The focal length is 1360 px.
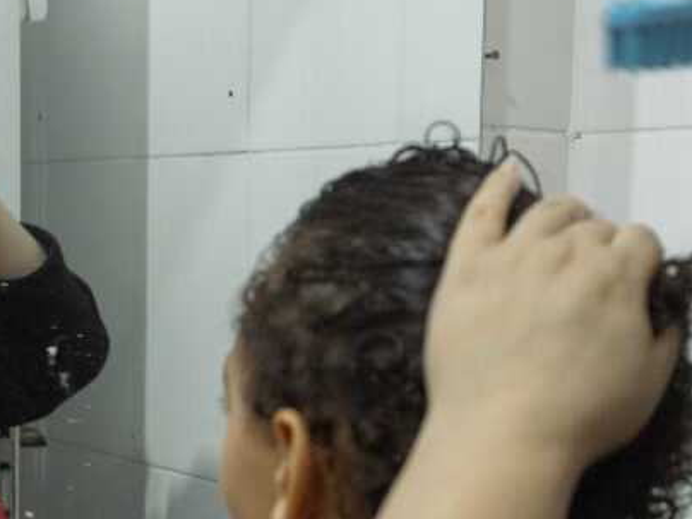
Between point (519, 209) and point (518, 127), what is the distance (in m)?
0.57

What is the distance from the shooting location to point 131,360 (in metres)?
1.13

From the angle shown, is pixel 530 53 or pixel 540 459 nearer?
pixel 540 459

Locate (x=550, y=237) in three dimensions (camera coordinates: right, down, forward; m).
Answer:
(0.08, -0.01, 0.53)

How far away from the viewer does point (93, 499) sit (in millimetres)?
1108

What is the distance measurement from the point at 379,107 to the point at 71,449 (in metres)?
0.39

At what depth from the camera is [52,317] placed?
107 centimetres

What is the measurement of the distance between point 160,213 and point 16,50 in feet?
0.58

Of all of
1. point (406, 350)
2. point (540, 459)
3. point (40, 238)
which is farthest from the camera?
point (40, 238)

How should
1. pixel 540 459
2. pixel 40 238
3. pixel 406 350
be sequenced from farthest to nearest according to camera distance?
pixel 40 238
pixel 406 350
pixel 540 459

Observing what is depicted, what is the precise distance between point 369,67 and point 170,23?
0.17 m

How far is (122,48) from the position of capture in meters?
1.14

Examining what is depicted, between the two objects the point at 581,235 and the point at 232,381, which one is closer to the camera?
the point at 581,235

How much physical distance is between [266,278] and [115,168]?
1.65 ft

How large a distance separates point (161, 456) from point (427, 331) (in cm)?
63

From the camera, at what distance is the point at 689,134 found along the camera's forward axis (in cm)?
108

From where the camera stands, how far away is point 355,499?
61cm

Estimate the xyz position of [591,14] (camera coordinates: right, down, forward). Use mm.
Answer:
(212, -210, 1188)

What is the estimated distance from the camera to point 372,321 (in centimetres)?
60

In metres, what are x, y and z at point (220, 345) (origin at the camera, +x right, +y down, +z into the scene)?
(-0.10, 0.07, 1.12)

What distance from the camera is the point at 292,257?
65cm

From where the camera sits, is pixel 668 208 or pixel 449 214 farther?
pixel 668 208

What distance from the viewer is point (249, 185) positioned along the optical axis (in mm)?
1180
